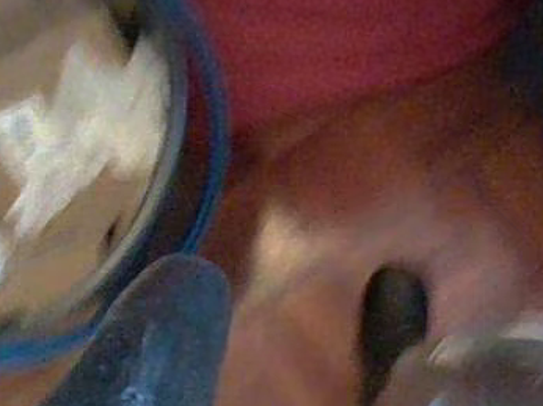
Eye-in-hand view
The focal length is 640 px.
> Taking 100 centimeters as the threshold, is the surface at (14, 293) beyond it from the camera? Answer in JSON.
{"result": false}
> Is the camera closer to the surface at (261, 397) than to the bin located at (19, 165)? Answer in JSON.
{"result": false}
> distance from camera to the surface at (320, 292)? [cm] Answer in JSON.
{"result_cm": 63.4}
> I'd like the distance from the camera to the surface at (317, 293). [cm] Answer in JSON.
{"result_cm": 63.4}
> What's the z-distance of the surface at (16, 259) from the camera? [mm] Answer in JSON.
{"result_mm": 481}
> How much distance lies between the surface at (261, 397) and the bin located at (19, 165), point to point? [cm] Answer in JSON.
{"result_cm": 30.7}
